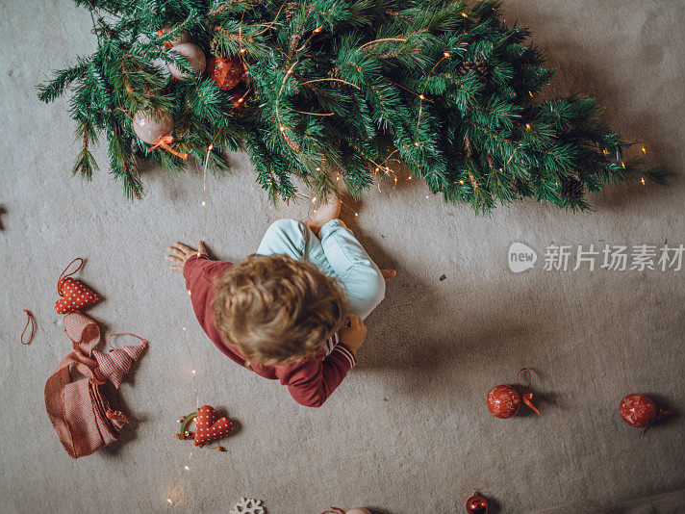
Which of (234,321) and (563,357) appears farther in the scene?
(563,357)

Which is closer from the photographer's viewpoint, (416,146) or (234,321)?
(234,321)

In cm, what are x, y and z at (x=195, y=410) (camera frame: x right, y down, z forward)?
(-43, 45, 124)

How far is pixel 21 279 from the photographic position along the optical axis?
1242 millimetres

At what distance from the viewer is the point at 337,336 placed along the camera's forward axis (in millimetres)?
1046

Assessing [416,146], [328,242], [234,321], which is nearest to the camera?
[234,321]

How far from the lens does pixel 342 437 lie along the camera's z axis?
4.12 ft

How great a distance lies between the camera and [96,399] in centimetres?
119

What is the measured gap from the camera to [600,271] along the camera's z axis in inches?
50.0

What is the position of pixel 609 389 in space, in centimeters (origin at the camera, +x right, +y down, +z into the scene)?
(78, 39, 126)

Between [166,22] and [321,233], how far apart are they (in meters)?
0.60

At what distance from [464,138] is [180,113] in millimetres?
658

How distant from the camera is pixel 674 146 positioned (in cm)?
128

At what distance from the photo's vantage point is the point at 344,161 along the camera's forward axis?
1.06 metres

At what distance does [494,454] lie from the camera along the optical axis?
1260mm

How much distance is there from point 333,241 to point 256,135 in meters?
0.33

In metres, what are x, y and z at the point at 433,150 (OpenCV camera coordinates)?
(0.20, -0.24, 0.96)

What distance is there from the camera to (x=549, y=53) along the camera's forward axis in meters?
1.28

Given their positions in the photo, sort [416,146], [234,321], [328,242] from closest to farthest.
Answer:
[234,321] < [416,146] < [328,242]

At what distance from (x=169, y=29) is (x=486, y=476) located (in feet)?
4.61

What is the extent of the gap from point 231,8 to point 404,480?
1.28 metres

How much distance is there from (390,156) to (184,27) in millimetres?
560

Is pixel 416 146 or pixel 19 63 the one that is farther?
pixel 19 63
